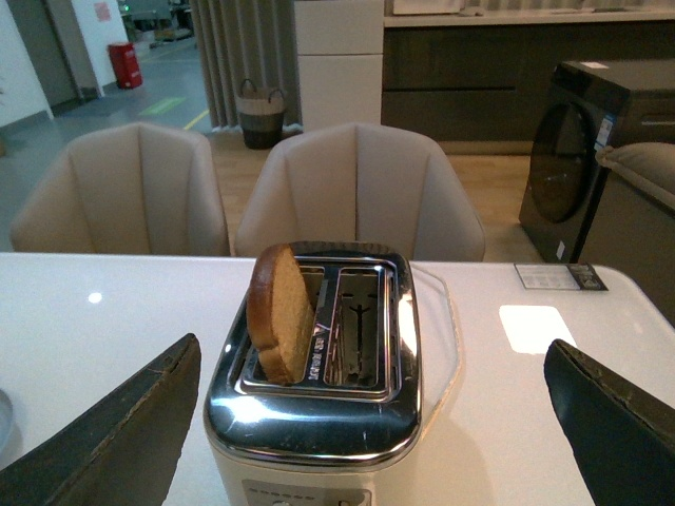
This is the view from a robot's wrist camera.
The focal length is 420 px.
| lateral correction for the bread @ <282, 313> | Left |
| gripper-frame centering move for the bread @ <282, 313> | 5 centimeters to the left / 13 centimeters down |
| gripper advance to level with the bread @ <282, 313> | 18 centimeters |
